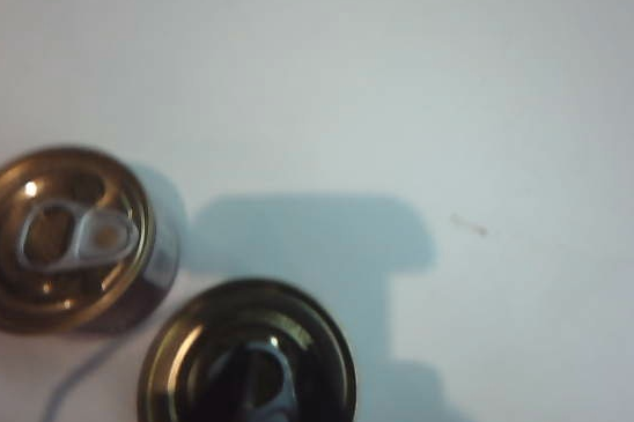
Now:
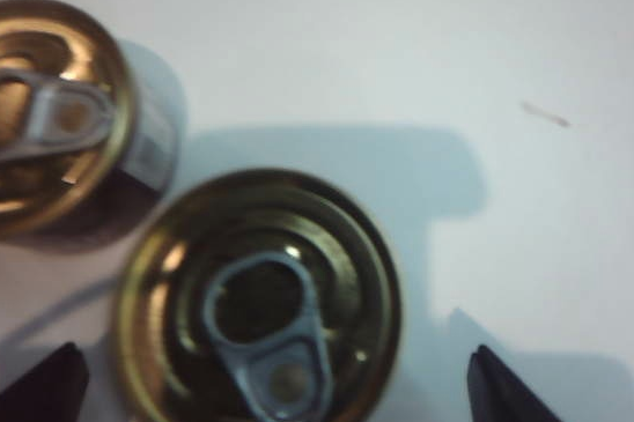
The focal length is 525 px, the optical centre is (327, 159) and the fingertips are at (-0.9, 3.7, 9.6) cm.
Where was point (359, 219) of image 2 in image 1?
[324, 316]
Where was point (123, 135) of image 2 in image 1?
[144, 252]
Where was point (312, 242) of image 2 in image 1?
[289, 334]
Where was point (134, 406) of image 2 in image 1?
out of view
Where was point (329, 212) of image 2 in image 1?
[302, 311]
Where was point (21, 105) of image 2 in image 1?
[65, 229]
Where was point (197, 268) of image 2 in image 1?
[201, 356]
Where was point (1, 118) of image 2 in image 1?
[50, 239]
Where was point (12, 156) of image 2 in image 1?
[59, 268]
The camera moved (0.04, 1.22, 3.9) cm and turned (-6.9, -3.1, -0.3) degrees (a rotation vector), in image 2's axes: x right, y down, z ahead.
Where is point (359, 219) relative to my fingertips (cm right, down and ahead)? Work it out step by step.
In image 1: (324, 316)
Lens distortion: small
Without the rotation = (324, 316) rotated by (6.9, 3.1, 0.3) degrees = (352, 249)
Parallax in y = 249 − 219 = 30 px
Pixels from centre = 249 − 159 = 90 px
Depth = (focal length × move down − pixels from centre × move ahead) ÷ parallax = (525 × 1.22 − 90 × 3.9) ÷ 30 = (640.5 − 351) ÷ 30 = 289.5 ÷ 30 = 9.7 cm
Right of the camera = (x − centre x) × depth ÷ focal length = (359 − 327) × 9.7 ÷ 525 = 0.6 cm
Down from the camera = (y − centre y) × depth ÷ focal length = (219 − 159) × 9.7 ÷ 525 = 1.1 cm
From the fingertips = (right, down, depth) − fingertips = (0.6, 1.1, 9.7) − (-0.9, 3.7, 9.6) = (1.5, -2.6, 0.1) cm
Is that point where the fingertips would close? no
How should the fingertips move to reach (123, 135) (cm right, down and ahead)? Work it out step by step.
In image 1: (144, 252)
Lens distortion: small
Without the rotation = (144, 252) rotated by (6.9, 3.1, 0.3) degrees = (177, 186)
Parallax in x = 177 − 123 = 54 px
Pixels from centre = 177 − 327 = -150 px
Depth = (focal length × move right − pixels from centre × move ahead) ÷ parallax = (525 × 0.04 − (-150) × 3.9) ÷ 54 = (21 − (-585)) ÷ 54 = 606 ÷ 54 = 11.2 cm
Right of the camera = (x − centre x) × depth ÷ focal length = (123 − 327) × 11.2 ÷ 525 = -4.4 cm
Down from the camera = (y − centre y) × depth ÷ focal length = (135 − 159) × 11.2 ÷ 525 = -0.5 cm
From the fingertips = (right, down, depth) − fingertips = (-4.4, -0.5, 11.2) − (-0.9, 3.7, 9.6) = (-3.5, -4.2, 1.6) cm
Is that point where the fingertips would close? no
